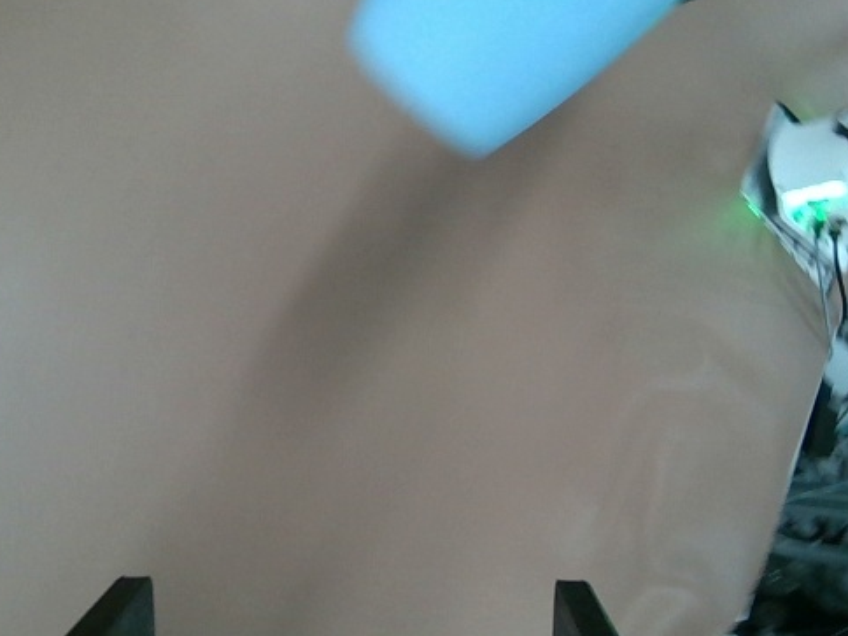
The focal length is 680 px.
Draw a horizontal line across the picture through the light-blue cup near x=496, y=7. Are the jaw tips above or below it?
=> below
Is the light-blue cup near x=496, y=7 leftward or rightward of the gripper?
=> right
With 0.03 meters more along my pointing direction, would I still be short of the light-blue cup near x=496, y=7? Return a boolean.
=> false
